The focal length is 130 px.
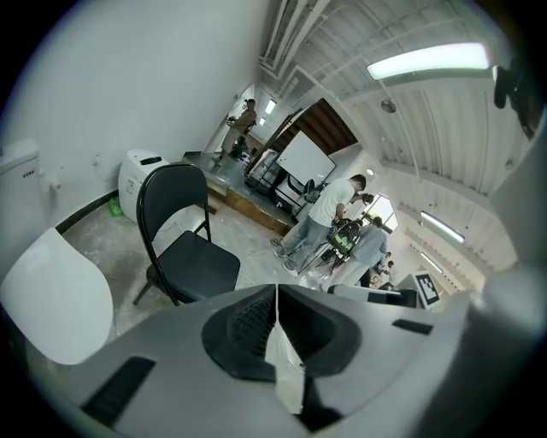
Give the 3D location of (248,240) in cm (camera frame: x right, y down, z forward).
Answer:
(-38.4, 29.7, 179.5)

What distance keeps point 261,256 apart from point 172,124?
6.463ft

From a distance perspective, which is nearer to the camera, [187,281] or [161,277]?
[161,277]

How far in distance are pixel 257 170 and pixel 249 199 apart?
1096 mm

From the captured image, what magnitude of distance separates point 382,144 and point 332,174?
1283mm

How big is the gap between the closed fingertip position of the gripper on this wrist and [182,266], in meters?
0.614

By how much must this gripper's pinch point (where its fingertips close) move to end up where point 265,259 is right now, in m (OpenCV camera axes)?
(-0.144, 0.484, 1.590)

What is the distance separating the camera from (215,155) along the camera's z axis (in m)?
3.408

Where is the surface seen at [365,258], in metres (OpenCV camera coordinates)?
(1.354, 0.587, 1.682)

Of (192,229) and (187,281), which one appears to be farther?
(192,229)

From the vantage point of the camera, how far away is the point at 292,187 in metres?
3.189

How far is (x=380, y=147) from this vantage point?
213.2cm

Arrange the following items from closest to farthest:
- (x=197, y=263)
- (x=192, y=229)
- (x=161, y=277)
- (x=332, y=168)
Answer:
1. (x=161, y=277)
2. (x=197, y=263)
3. (x=192, y=229)
4. (x=332, y=168)

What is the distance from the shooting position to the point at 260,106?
4004 millimetres

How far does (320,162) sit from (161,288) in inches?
125.27

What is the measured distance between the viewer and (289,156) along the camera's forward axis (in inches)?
99.96

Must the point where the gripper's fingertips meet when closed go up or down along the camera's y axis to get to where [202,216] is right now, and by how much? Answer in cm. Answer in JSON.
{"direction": "up", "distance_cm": 9.2}

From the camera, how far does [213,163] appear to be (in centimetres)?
262.0

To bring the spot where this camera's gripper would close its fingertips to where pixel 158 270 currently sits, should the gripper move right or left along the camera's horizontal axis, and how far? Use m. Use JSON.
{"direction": "left", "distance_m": 0.385}

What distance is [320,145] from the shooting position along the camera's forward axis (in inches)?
118.81

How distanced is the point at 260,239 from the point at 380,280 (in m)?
4.267

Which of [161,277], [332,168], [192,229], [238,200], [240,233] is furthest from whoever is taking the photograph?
[332,168]

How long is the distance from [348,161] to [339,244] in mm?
2057

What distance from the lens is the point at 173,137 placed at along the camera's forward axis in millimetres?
1223

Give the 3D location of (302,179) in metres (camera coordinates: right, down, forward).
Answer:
(0.597, -0.912, 2.795)

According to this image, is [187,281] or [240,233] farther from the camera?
[240,233]

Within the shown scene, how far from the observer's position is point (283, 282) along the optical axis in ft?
5.067
